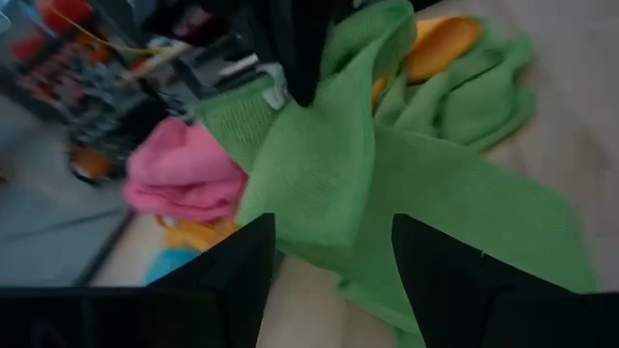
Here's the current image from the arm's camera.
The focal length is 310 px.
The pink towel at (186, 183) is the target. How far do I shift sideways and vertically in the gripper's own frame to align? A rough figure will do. left 12 centimetres, down 4 centimetres
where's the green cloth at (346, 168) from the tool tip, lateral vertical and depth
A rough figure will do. right 0 centimetres, up 1 centimetre, forward 3 centimetres
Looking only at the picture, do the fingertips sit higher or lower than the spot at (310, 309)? higher
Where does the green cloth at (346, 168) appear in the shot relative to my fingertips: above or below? above
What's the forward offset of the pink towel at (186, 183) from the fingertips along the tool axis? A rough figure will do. about 16 centimetres
